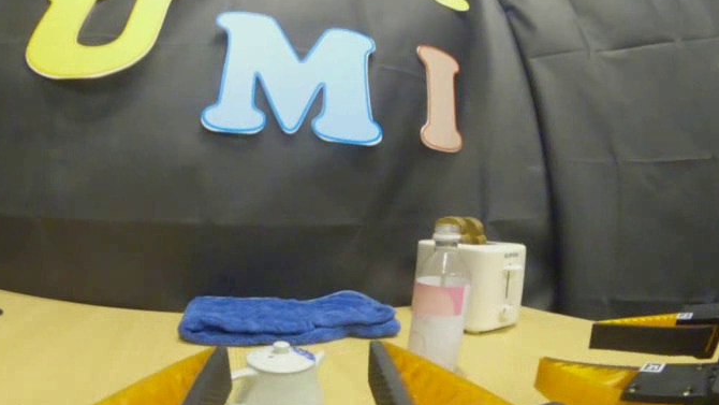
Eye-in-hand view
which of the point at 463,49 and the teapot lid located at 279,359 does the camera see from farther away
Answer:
The point at 463,49 is deeper.
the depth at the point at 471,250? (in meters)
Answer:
That's 0.555 m.
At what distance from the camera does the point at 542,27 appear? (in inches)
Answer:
34.0 in.
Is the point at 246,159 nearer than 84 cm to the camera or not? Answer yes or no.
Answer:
Yes
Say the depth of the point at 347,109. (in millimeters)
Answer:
It's roughly 712 mm from the lens.
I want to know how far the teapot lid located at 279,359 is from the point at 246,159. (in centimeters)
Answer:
Approximately 46.0 cm.
